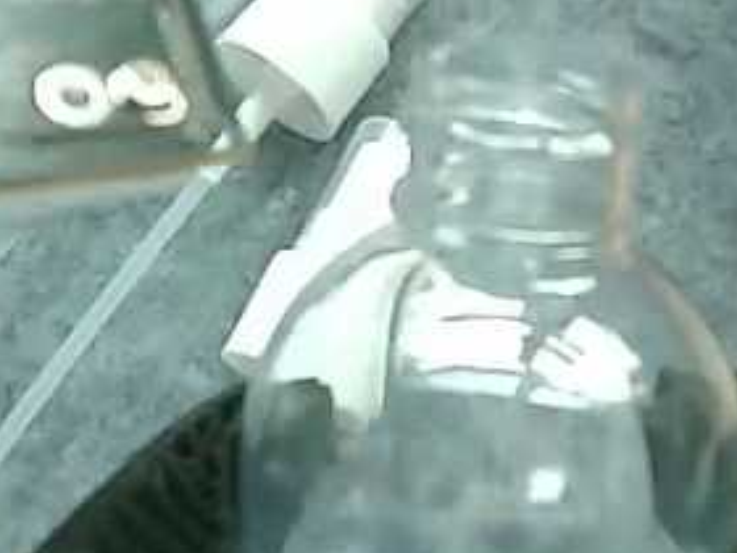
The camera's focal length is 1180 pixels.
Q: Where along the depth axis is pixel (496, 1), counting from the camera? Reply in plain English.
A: It's roughly 19.8 centimetres from the lens.
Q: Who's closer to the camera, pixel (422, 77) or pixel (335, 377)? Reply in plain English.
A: Pretty sure it's pixel (335, 377).
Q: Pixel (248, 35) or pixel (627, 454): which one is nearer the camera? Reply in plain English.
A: Pixel (627, 454) is nearer the lens.
